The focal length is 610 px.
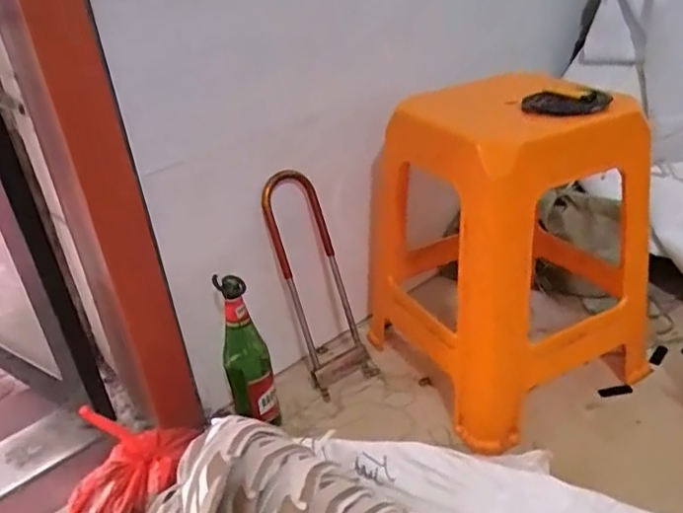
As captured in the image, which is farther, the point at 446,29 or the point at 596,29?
the point at 596,29

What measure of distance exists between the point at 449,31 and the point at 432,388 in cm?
69.9

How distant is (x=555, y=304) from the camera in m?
1.22

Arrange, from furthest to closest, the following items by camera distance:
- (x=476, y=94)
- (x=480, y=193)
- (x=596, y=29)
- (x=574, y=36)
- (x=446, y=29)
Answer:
1. (x=574, y=36)
2. (x=596, y=29)
3. (x=446, y=29)
4. (x=476, y=94)
5. (x=480, y=193)

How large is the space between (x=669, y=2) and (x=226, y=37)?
1.04 metres

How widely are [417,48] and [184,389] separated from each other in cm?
76.8

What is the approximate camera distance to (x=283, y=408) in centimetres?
100.4

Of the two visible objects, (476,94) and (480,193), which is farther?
(476,94)

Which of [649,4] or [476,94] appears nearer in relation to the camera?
[476,94]

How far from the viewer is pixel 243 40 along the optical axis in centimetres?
65.0

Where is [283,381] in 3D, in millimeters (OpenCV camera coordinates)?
(-100, 215, 1044)

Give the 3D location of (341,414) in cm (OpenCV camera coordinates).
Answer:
(-0.1, 26.5, 101.4)

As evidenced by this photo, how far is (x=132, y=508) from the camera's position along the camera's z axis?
772 mm

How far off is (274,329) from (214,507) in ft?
1.57

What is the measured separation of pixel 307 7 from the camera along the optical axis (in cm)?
74.8

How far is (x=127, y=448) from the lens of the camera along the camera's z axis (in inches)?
32.82

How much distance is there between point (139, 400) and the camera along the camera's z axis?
3.665 ft

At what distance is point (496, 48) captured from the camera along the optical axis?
1.36 m

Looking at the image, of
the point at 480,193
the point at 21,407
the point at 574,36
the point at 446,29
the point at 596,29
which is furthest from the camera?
the point at 574,36

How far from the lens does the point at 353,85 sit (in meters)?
1.03

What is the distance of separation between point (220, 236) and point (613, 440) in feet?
2.53

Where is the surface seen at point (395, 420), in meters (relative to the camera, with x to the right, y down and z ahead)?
(0.090, 0.274, 1.009)

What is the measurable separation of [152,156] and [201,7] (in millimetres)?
395
